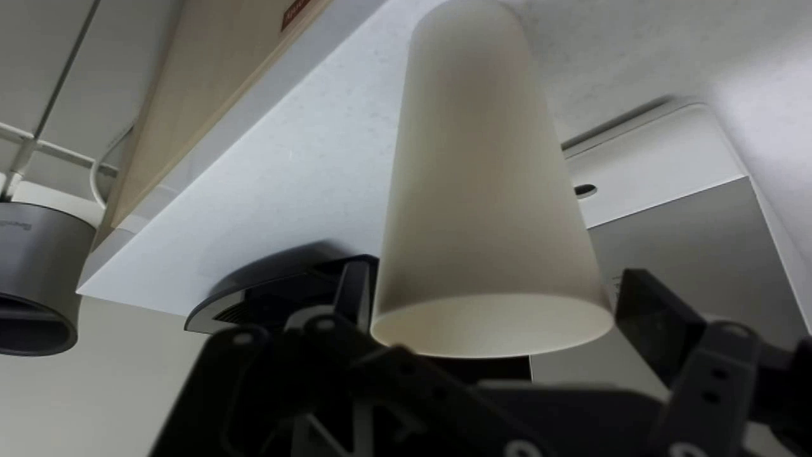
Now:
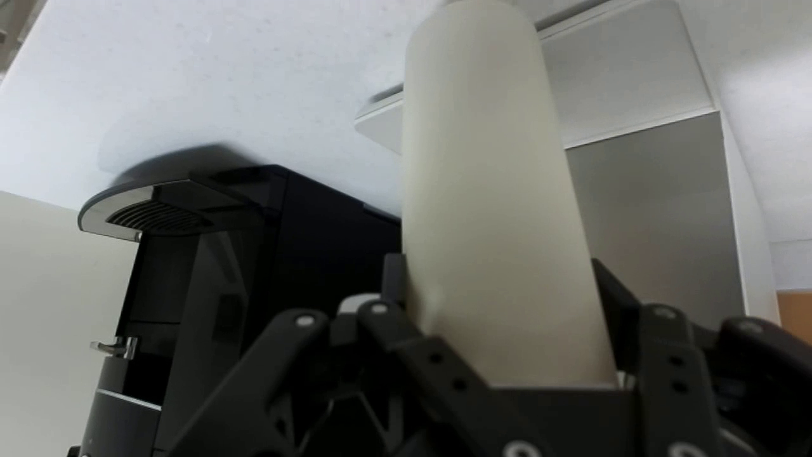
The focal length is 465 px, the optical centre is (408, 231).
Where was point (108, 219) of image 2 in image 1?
[213, 318]
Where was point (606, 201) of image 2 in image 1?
[668, 255]
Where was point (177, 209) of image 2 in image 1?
[283, 300]
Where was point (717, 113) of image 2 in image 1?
[746, 177]
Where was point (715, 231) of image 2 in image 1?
[768, 270]
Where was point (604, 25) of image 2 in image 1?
[653, 126]
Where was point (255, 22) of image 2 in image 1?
[379, 148]
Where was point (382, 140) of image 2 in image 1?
hidden
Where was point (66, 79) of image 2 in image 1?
[215, 203]
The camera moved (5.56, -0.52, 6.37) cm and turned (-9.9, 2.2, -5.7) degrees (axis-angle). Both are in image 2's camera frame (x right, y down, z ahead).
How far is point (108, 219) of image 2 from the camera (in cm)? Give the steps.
Match in image 1: (213, 318)
Lens distortion: small
With the camera's turn undone = (213, 318) rotated by (9.9, -2.2, 5.7) degrees = (191, 217)
Parallax in x = 191 - 108 = 83 px
Pixels from centre = 191 - 408 = -217 px
Depth = (focal length * move right - pixels from centre * move ahead) / parallax = (465 * 5.56 - (-217) * 6.37) / 83 = (2585.4 - (-1382.29)) / 83 = 3967.69 / 83 = 47.8 cm
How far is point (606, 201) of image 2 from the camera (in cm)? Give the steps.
Match in image 1: (668, 255)
Lens distortion: small
With the camera's turn undone = (668, 255) rotated by (9.9, -2.2, 5.7) degrees = (646, 199)
Parallax in x = 646 - 606 = 40 px
Pixels from centre = 646 - 408 = 238 px
Depth = (focal length * move right - pixels from centre * move ahead) / parallax = (465 * 5.56 - 238 * 6.37) / 40 = (2585.4 - 1516.06) / 40 = 1069.34 / 40 = 26.7 cm
